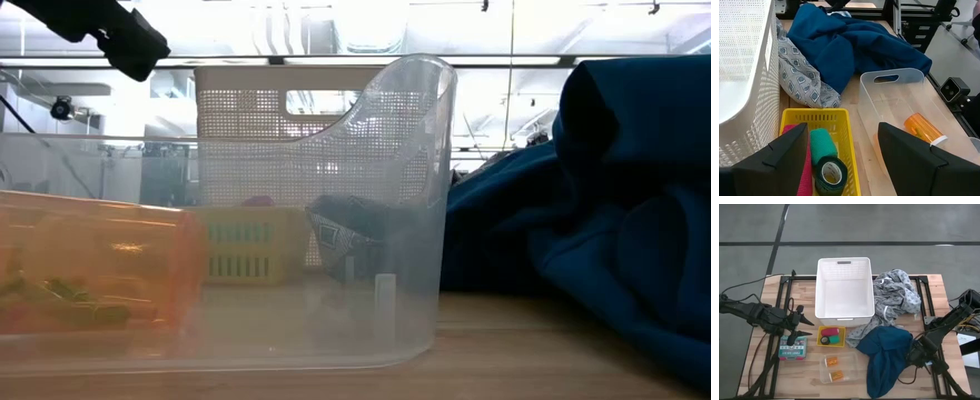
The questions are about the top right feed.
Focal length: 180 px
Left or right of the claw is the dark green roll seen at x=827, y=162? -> left
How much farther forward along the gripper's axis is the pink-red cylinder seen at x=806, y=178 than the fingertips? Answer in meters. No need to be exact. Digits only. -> 0.10
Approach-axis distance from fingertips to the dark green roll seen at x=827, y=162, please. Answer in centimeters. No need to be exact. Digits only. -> 12
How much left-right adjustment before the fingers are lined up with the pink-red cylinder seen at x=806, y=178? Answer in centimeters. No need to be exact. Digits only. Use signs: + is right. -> -4
